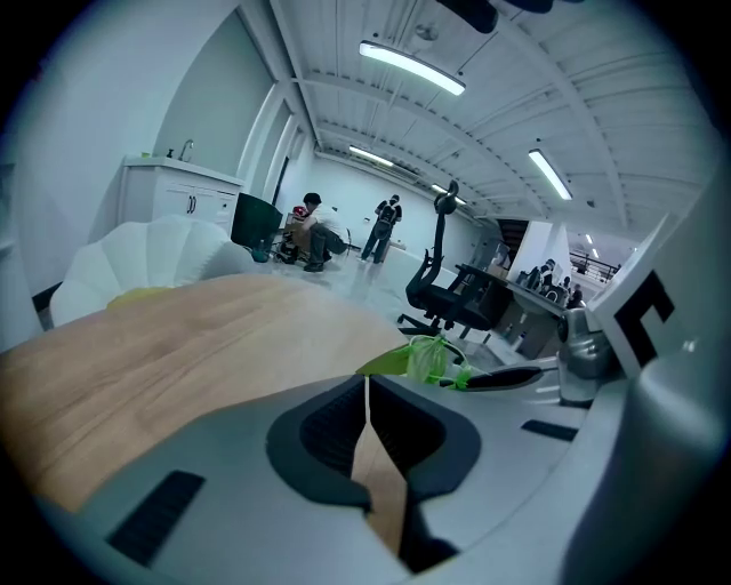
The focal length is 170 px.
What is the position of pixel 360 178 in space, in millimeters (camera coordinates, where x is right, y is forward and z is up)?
(-117, 4221, 3092)

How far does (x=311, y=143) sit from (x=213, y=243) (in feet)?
14.606

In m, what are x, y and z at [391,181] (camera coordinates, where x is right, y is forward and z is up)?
(0.735, 4.276, 3.074)

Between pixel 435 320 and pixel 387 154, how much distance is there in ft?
13.903

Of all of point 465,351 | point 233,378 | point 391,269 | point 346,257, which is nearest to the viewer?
point 233,378

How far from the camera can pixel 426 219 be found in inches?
181.57

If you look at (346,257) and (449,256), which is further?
(449,256)

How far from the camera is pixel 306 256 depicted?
2.297 m

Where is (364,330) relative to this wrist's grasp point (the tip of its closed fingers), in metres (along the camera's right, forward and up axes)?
(-0.007, 0.260, -0.032)

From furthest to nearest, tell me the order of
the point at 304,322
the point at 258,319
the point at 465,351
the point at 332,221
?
1. the point at 332,221
2. the point at 465,351
3. the point at 304,322
4. the point at 258,319

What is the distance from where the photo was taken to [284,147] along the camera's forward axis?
8.466 ft

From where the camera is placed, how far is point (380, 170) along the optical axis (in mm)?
4150

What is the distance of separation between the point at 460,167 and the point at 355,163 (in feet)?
8.771

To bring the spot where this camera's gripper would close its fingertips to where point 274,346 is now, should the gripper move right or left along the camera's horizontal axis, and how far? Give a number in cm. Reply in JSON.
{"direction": "left", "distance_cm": 14.3}

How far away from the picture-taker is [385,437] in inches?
3.21

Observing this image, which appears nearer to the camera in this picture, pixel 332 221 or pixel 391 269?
pixel 332 221

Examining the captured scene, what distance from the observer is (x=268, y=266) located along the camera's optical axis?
1688 millimetres

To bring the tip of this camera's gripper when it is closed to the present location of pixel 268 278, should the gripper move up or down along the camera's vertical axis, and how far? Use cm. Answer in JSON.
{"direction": "up", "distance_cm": 9.0}

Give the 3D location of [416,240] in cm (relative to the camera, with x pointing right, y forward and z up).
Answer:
(149.5, 477.0, 148.7)

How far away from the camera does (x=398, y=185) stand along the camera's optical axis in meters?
4.321

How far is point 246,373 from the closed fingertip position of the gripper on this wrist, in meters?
0.173

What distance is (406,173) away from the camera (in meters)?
3.996

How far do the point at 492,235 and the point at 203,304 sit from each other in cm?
657.5

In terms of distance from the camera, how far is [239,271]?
630 mm

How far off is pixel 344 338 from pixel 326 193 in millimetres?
4936

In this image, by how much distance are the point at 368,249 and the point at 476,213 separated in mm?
3544

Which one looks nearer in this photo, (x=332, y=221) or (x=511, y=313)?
(x=511, y=313)
